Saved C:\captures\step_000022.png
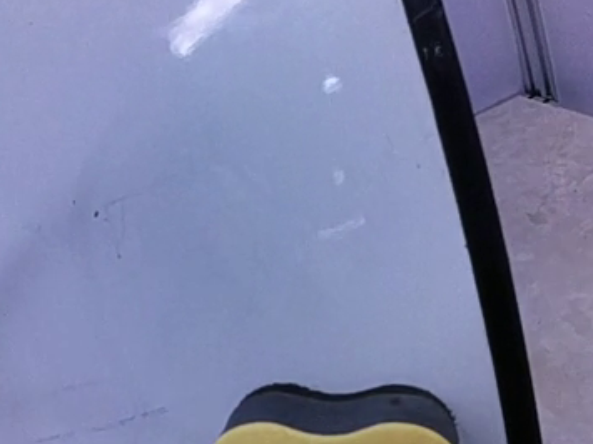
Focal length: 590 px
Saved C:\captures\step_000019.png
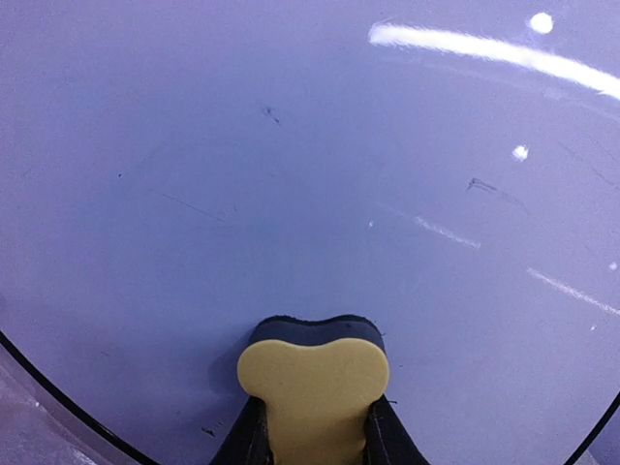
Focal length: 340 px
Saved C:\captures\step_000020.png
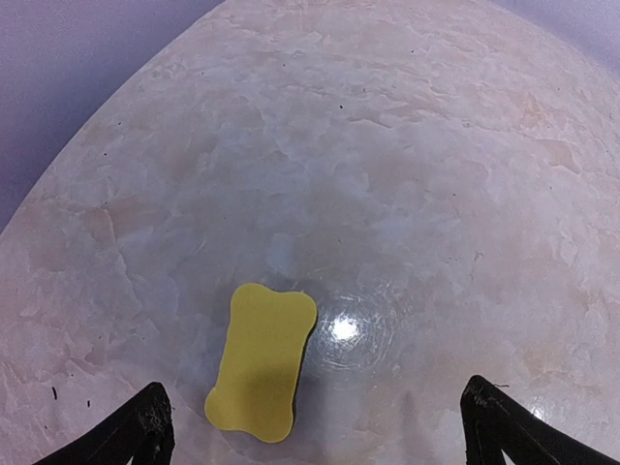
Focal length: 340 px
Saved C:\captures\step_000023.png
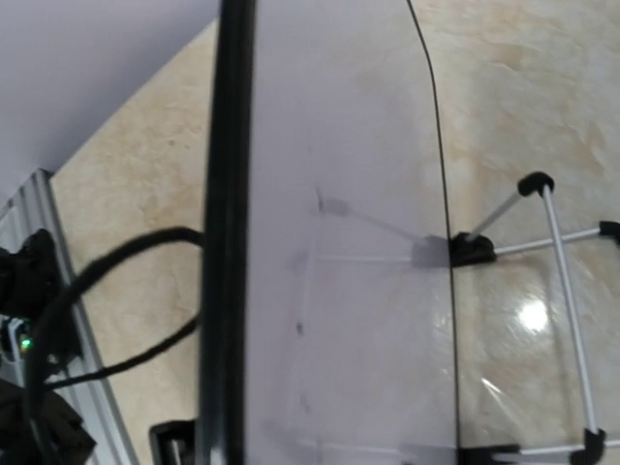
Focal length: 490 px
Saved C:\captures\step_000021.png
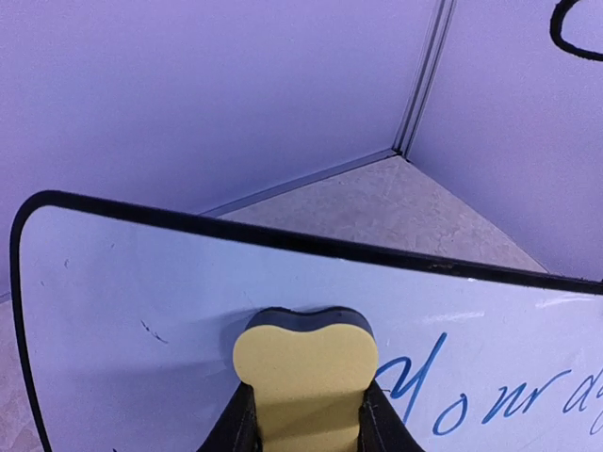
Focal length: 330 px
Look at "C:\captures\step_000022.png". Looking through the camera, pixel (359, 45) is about 8.8 centimeters away.
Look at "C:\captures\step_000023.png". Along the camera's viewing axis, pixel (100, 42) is 60.2 centimeters out.
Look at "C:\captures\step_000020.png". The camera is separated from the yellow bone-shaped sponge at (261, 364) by 14.0 centimeters.
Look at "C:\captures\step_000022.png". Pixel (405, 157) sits 8.9 centimeters from the camera.
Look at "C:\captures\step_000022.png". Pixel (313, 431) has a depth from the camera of 8.2 centimeters.
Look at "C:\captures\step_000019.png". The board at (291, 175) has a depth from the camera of 9.3 centimeters.
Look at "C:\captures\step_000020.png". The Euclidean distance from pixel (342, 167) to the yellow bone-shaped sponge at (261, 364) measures 11.9 centimeters.
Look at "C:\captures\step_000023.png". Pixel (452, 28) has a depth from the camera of 45.2 centimeters.
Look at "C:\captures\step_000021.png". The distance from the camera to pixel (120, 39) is 27.1 centimeters.
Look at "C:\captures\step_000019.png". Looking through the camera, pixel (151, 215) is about 9.7 centimeters away.
